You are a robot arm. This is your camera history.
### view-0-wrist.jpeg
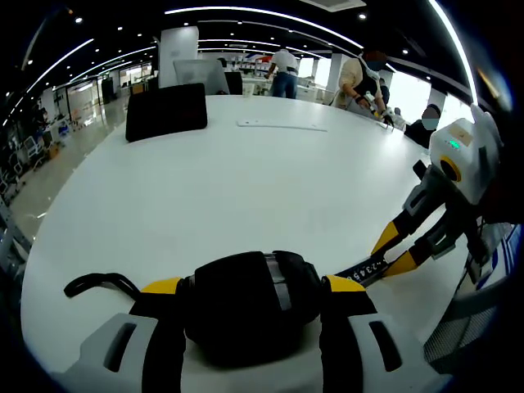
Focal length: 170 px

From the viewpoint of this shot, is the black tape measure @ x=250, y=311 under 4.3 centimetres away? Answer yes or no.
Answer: no
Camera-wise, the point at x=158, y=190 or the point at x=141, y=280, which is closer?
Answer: The point at x=141, y=280 sits closer.
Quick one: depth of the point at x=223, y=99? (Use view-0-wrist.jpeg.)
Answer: It's 77.0 centimetres away.
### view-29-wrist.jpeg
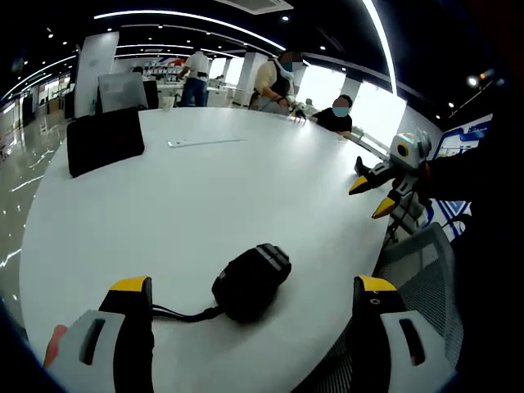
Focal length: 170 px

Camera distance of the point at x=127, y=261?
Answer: It's 17.6 centimetres away.
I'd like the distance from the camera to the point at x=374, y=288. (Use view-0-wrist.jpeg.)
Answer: The depth is 14.5 centimetres.
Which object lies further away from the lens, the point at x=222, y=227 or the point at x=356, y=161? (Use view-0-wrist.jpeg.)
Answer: Looks like the point at x=356, y=161.
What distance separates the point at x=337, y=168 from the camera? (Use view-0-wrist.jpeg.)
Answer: Maybe 33.3 centimetres.
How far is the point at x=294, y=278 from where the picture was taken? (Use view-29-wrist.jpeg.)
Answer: The point at x=294, y=278 sits about 23.7 centimetres away.
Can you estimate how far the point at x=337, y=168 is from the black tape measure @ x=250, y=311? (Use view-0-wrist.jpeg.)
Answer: Estimated: 33.8 centimetres.
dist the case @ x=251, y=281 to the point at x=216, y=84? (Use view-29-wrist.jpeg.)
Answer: About 532.6 centimetres apart.
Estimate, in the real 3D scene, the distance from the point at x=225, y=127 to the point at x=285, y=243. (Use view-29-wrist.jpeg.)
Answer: I'd say 63.1 centimetres.
